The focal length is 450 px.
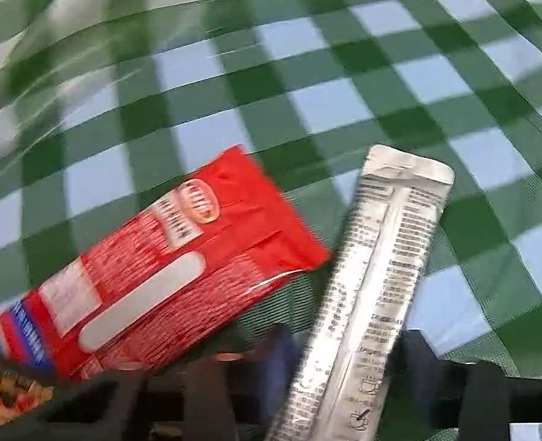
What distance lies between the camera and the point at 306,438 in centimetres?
11.8

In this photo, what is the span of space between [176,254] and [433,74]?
0.530 ft

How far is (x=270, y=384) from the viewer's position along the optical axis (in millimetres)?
95

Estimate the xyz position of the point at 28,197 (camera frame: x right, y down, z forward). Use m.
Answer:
(-0.126, -0.012, 0.210)

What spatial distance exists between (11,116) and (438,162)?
21.7 centimetres

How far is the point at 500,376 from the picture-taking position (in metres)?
0.080

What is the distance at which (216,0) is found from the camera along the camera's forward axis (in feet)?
0.815

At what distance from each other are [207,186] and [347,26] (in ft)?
0.451

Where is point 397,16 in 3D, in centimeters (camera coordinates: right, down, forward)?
(7.4, -12.8, 25.5)

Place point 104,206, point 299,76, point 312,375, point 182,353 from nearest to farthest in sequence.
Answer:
point 312,375 < point 182,353 < point 104,206 < point 299,76

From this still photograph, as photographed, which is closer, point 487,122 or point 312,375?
point 312,375

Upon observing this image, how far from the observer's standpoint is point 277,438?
0.392 feet

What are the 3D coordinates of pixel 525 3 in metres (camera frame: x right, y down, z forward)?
(0.172, -0.156, 0.257)

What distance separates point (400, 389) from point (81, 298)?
128 millimetres

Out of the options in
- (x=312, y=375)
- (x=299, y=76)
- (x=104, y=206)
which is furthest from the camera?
(x=299, y=76)

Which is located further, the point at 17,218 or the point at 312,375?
the point at 17,218

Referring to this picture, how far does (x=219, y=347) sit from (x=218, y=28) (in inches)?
7.20

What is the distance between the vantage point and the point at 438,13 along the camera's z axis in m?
0.254

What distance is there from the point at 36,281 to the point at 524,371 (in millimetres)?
209

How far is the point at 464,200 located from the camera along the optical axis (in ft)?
0.607

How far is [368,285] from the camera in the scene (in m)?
0.141

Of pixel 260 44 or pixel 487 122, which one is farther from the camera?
pixel 260 44

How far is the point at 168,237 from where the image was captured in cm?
18.3
